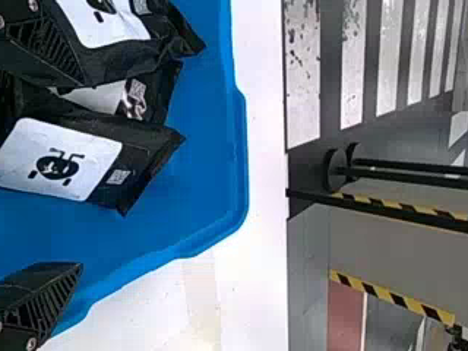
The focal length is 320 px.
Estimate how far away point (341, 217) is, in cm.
233.3
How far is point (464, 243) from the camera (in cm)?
181.8
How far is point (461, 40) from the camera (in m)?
4.879
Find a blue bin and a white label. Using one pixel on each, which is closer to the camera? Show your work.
Blue bin: pixel (2, 230), depth ≈ 21.1 cm
White label: pixel (54, 161), depth ≈ 18.7 cm
Depths: 18.7 < 21.1
Closer to the camera: white label
